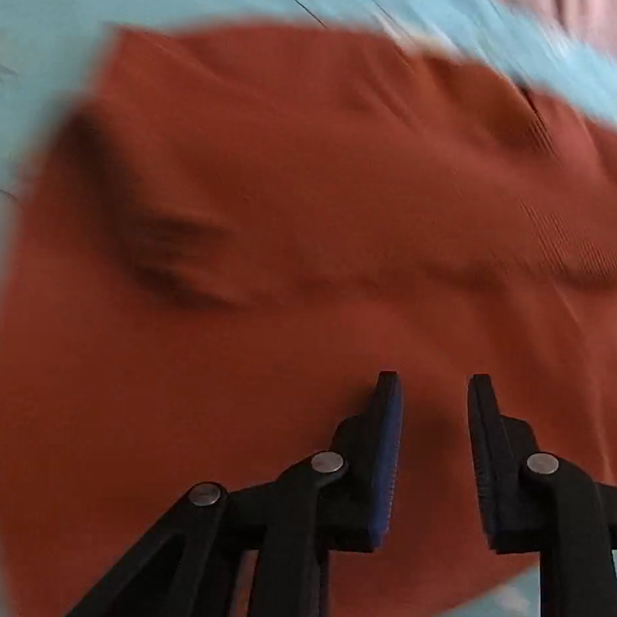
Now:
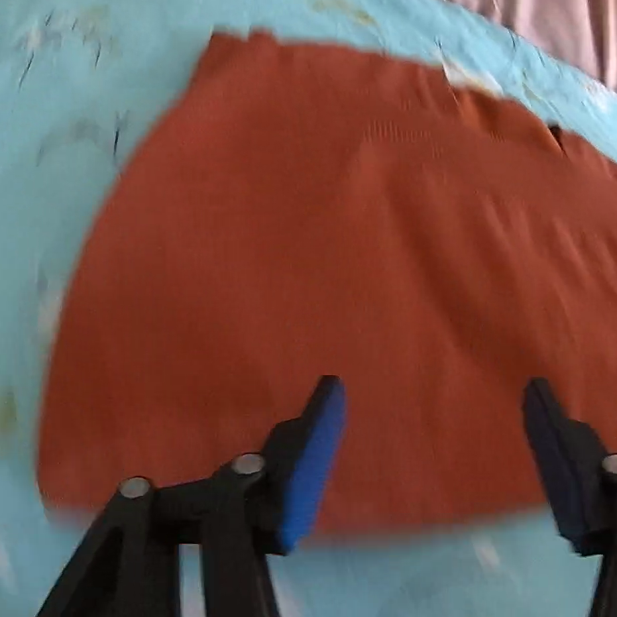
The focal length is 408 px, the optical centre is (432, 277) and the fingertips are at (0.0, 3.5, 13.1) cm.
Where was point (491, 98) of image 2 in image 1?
[449, 63]
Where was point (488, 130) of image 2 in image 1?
[451, 100]
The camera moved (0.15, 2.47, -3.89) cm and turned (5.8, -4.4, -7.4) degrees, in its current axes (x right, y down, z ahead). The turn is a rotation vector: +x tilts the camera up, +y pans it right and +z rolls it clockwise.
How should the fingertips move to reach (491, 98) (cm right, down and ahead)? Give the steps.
In image 1: (449, 63)
Lens distortion: too large to triangulate
Depth by eye ≈ 31.0 cm
Right of the camera ≈ 4.8 cm
Down from the camera ≈ -14.7 cm
Offset = (right, down, depth) - fingertips = (4.8, -14.7, 31.0) - (0.0, 3.5, 13.1) = (4.8, -18.2, 17.9) cm
Would closing now pinch that exact spot? no
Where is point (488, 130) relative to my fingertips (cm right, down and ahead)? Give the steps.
In image 1: (451, 100)
Lens distortion: too large to triangulate
Depth by eye ≈ 30.4 cm
Right of the camera ≈ 4.4 cm
Down from the camera ≈ -11.5 cm
Offset = (right, down, depth) - fingertips = (4.4, -11.5, 30.4) - (0.0, 3.5, 13.1) = (4.4, -15.0, 17.3) cm
Would closing now pinch that exact spot? no
